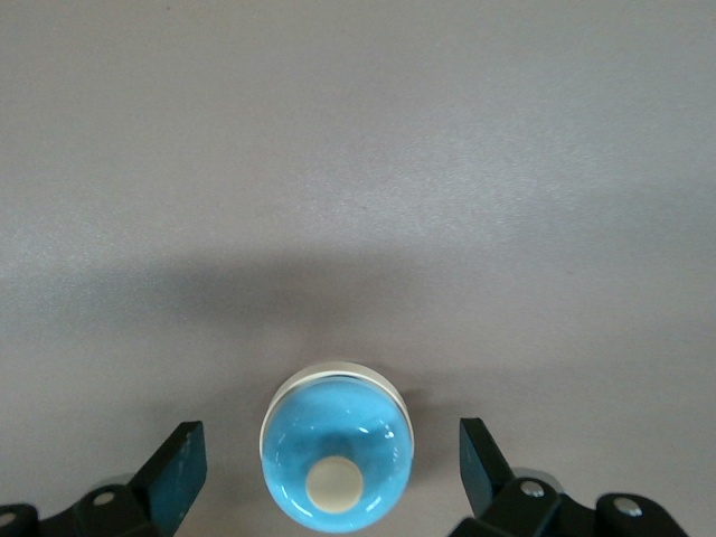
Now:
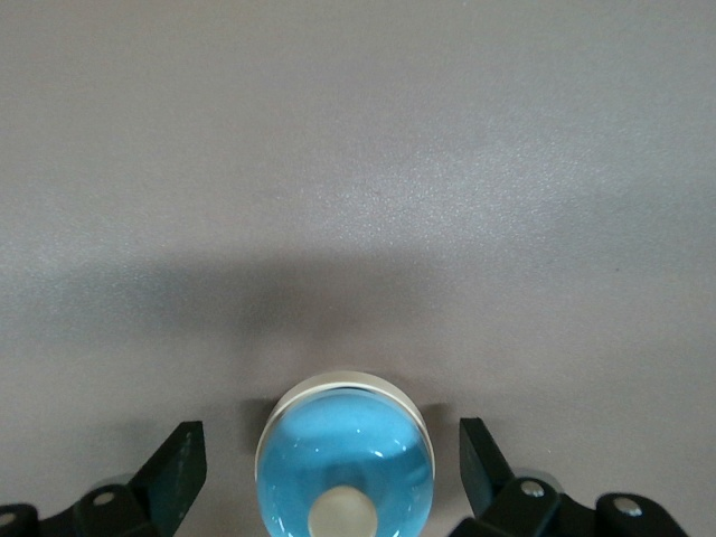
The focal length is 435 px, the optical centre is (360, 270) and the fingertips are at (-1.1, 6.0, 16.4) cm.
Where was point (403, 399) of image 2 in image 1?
[386, 385]
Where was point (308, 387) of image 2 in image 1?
[304, 376]
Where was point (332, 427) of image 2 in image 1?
[325, 409]
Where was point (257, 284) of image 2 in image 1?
[260, 287]
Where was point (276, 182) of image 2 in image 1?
[276, 199]
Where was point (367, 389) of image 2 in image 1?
[355, 377]
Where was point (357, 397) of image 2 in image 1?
[346, 383]
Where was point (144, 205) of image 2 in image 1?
[161, 218]
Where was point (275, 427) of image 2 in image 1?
[276, 411]
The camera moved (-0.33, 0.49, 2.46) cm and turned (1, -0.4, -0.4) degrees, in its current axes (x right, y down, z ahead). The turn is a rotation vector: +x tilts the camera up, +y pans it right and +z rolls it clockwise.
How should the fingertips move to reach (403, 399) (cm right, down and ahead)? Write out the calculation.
In image 1: (386, 385)
Lens distortion: small, but the point shifts too little to triangulate reliably
Depth by eye ≈ 15.5 cm
Right of the camera = (x - centre x) × depth / focal length = (403 - 360) × 15.5 / 435 = 1.5 cm
Down from the camera = (y - centre y) × depth / focal length = (399 - 270) × 15.5 / 435 = 4.6 cm
From the fingertips = (right, down, depth) - fingertips = (1.5, 4.6, 15.5) - (-1.1, 6.0, 16.4) = (2.6, -1.4, -0.9) cm
Between the fingers? maybe
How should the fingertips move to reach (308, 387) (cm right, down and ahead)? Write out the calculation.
In image 1: (304, 376)
Lens distortion: small
Corrected for the turn = (304, 376) rotated by (-1, 0.4, 0.4) degrees = (306, 384)
Parallax in y = 384 - 387 = -3 px, too small to triangulate
Depth by eye ≈ 15.4 cm
Right of the camera = (x - centre x) × depth / focal length = (308 - 360) × 15.4 / 435 = -1.8 cm
Down from the camera = (y - centre y) × depth / focal length = (387 - 270) × 15.4 / 435 = 4.1 cm
From the fingertips = (right, down, depth) - fingertips = (-1.8, 4.1, 15.4) - (-1.1, 6.0, 16.4) = (-0.7, -1.9, -1.0) cm
Between the fingers? no
